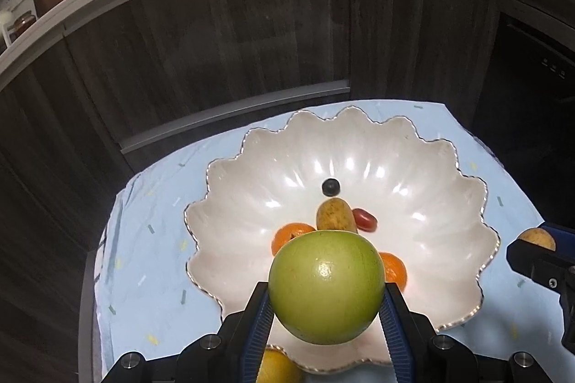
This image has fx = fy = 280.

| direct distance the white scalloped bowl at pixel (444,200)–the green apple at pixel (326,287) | 0.230 m |
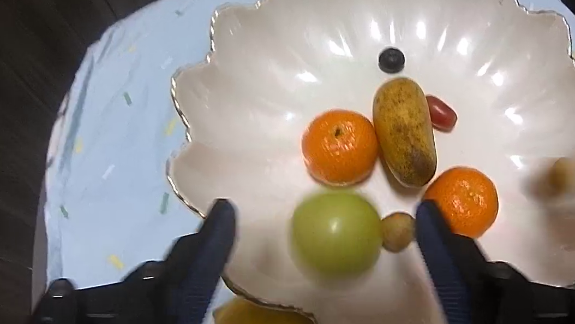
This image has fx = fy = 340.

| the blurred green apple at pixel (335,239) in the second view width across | 0.048 m |
